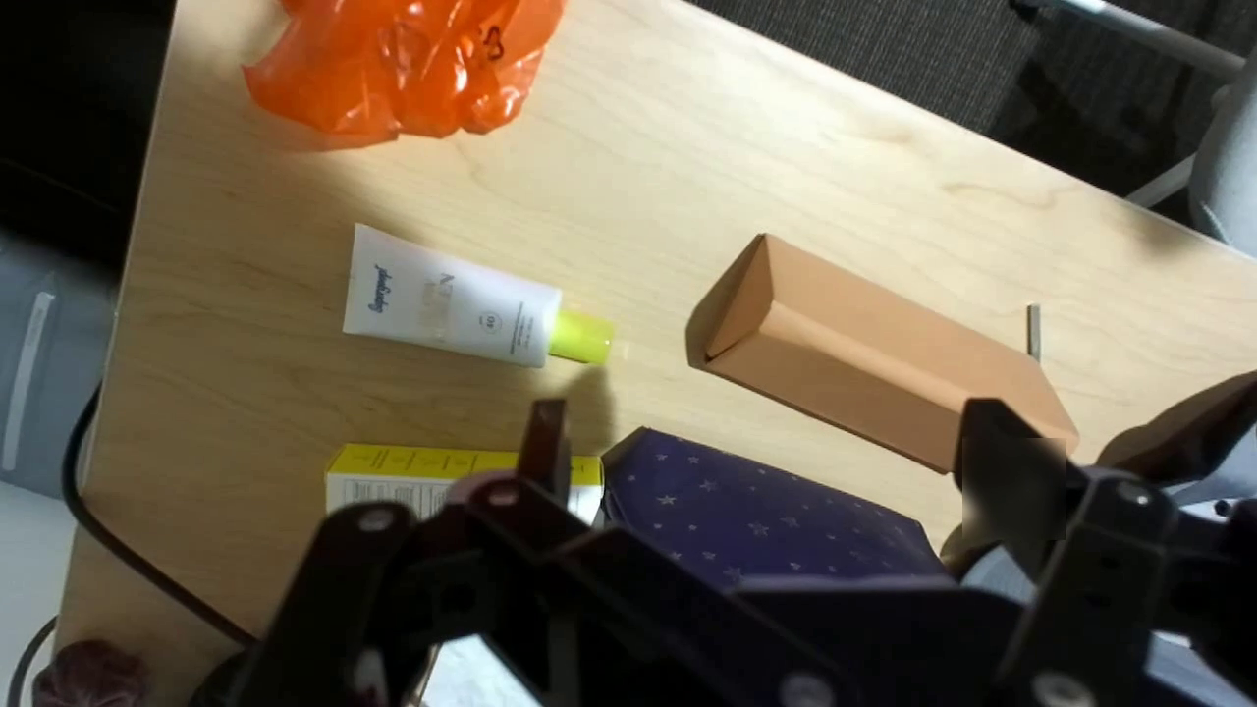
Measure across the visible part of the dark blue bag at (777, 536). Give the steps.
True size ≈ 14.3 cm
Opposite edges: (606, 481), (902, 576)
Size in pixels = sqrt((902 - 606)^2 + (576 - 481)^2) = 311 px
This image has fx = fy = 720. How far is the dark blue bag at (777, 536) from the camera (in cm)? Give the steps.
Depth = focal length * true size / size in pixels = 720 * 14.3 / 311 = 33.1 cm
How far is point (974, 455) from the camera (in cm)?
15.3
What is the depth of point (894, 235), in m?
0.355
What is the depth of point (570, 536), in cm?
10.0
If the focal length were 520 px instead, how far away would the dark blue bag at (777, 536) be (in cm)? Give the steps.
Depth = focal length * true size / size in pixels = 520 * 14.3 / 311 = 23.9 cm
